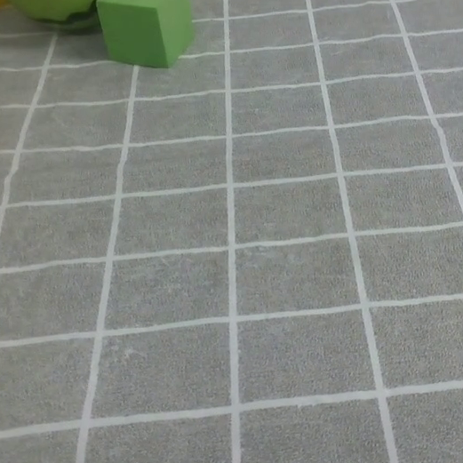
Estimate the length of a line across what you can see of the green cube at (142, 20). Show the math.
Real size ≈ 4.8 cm
Opposite edges: (99, 20), (192, 20)
Apparent size = 192 - 99 = 93 px
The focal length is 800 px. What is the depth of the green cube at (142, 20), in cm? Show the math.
Distance = focal length · real size / apparent size = 800 · 4.8 / 93 = 41.3 cm
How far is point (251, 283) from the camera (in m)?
0.307
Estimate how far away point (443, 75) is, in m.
0.405
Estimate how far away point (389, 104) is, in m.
0.389
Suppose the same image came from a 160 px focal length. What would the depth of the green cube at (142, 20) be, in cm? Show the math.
Distance = focal length · real size / apparent size = 160 · 4.8 / 93 = 8.3 cm
